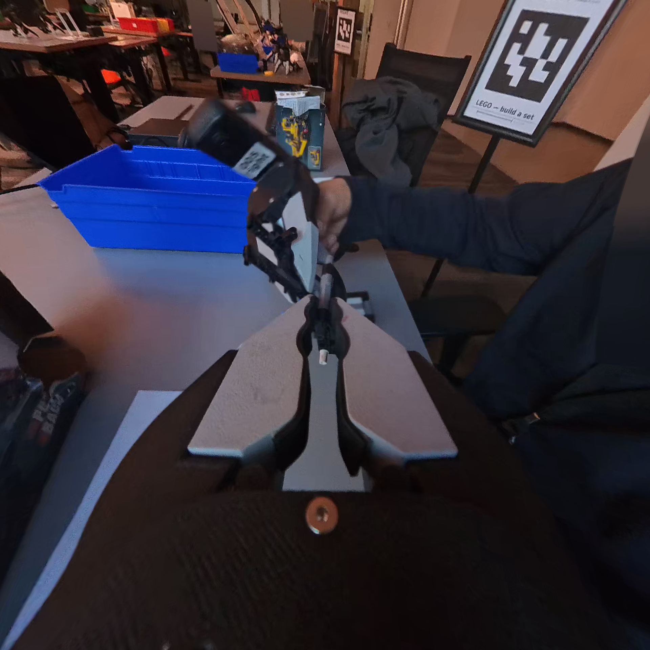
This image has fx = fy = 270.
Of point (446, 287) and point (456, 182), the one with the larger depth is point (456, 182).
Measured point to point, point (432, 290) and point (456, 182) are 2.08m apart.
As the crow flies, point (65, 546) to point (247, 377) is 0.25m.
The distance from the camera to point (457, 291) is 1.64m.
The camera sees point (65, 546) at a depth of 0.20m.
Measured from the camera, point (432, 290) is 1.62m away.
